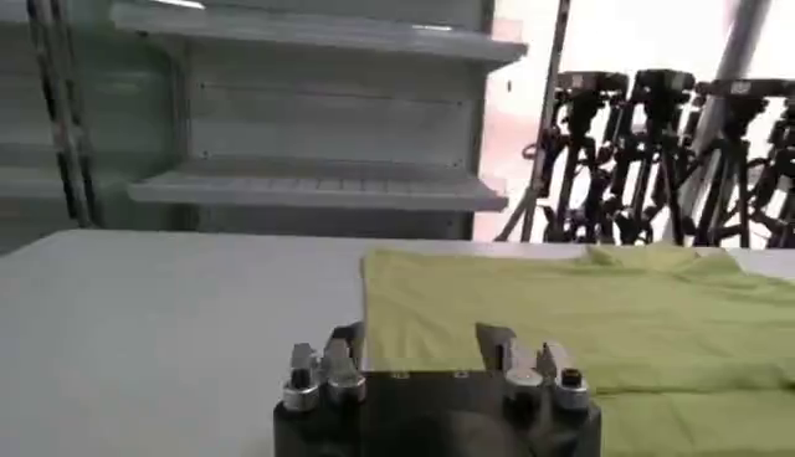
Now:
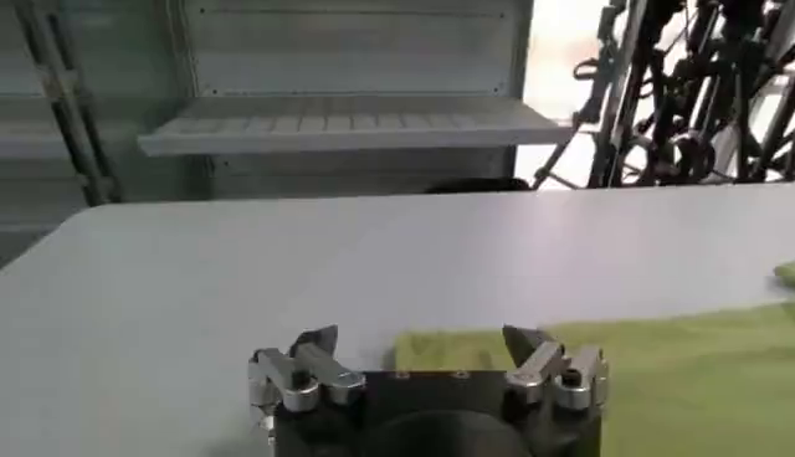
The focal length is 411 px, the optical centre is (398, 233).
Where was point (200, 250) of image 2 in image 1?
[142, 262]
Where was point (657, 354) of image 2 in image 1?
[440, 341]
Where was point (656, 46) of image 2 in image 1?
[587, 134]
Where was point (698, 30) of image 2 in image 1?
[612, 124]
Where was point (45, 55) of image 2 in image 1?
[59, 113]
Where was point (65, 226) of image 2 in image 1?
[43, 241]
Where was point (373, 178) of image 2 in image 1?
[342, 236]
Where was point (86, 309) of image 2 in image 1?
[43, 292]
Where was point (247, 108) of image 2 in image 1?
[231, 168]
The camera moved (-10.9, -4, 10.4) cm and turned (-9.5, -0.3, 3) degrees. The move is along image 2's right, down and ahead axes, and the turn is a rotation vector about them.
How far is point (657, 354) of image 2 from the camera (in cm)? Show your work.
In image 1: (440, 341)
Lens distortion: small
Corrected for the turn = (440, 341) rotated by (9.5, 0.3, -3) degrees = (445, 268)
Disparity in x = 445 - 657 = -212 px
Pixels from centre = 445 - 398 = 47 px
Depth = (focal length * move right - pixels from centre * move ahead) / disparity = (411 * (-10.9) - 47 * 10.4) / (-212) = (-4479.9 - 488.8) / (-212) = -4968.7 / (-212) = 23.4 cm
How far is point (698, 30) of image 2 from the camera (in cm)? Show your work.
In image 1: (612, 124)
Lens distortion: small
Corrected for the turn = (612, 124) rotated by (9.5, 0.3, -3) degrees = (620, 34)
Disparity in x = 620 - 698 = -78 px
Pixels from centre = 620 - 398 = 222 px
Depth = (focal length * move right - pixels from centre * move ahead) / disparity = (411 * (-10.9) - 222 * 10.4) / (-78) = (-4479.9 - 2308.8) / (-78) = -6788.7 / (-78) = 87.0 cm
